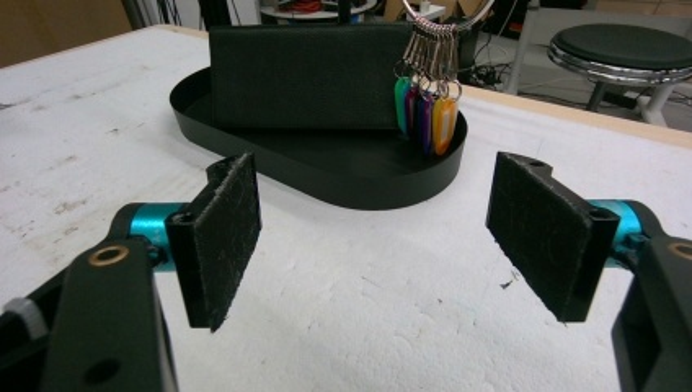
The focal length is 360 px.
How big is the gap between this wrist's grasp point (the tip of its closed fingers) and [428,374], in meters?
0.100

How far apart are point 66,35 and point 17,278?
180.0 cm

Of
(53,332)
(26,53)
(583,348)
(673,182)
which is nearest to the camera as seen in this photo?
(53,332)

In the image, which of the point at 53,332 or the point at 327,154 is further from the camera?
the point at 327,154

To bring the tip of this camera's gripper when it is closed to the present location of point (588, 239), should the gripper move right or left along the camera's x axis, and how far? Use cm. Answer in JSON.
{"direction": "right", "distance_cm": 4.2}

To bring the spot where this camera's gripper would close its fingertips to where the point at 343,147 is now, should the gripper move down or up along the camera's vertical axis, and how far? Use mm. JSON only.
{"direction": "up", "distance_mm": 49}

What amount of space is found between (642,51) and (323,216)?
3.104ft

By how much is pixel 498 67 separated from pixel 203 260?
7.132ft

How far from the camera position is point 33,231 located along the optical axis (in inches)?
9.80

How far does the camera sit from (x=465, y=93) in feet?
1.334

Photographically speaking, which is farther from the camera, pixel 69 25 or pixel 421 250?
pixel 69 25

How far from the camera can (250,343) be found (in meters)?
0.182

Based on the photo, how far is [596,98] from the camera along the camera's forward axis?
0.964m

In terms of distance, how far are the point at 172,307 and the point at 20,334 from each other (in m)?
0.147

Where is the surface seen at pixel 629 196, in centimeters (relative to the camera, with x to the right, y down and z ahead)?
(20.9, 0.1, 25.9)

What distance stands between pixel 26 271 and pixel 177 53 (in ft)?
1.349

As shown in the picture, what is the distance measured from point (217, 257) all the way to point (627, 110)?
6.936ft

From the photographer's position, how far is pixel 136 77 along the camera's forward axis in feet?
1.514

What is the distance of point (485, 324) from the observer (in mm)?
186

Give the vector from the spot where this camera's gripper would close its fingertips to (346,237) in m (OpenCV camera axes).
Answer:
(-0.008, 0.021, 0.124)

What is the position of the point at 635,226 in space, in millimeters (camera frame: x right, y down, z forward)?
(67, 7, 81)

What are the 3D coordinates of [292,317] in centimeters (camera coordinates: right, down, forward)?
(-2.9, 6.6, 19.2)

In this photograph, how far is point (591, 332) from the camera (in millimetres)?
181

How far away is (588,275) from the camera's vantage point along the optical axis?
76 millimetres

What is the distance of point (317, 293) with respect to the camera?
20.4cm

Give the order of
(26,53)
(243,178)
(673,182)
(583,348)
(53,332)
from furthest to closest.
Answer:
(26,53), (673,182), (583,348), (243,178), (53,332)
